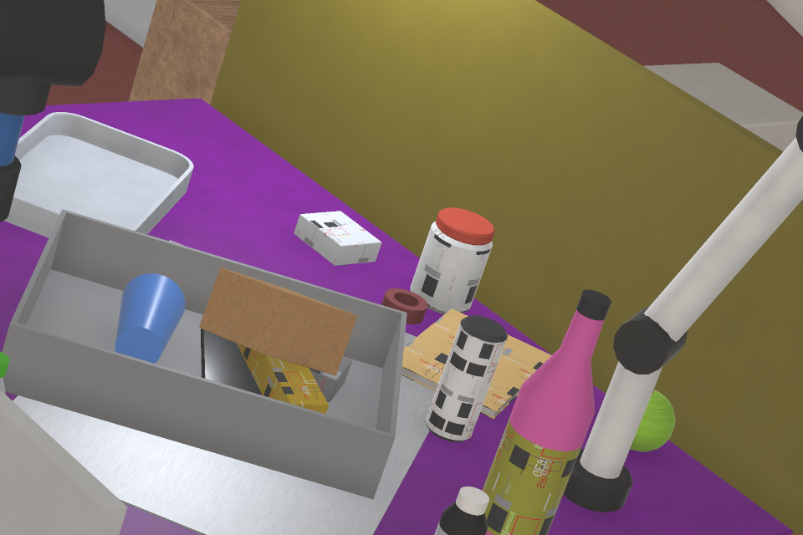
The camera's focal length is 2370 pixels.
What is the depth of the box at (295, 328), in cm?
250.2
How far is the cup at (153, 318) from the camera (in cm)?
253.1
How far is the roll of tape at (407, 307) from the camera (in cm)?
280.1
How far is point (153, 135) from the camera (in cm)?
309.4
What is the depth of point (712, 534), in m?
2.573
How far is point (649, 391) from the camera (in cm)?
250.0
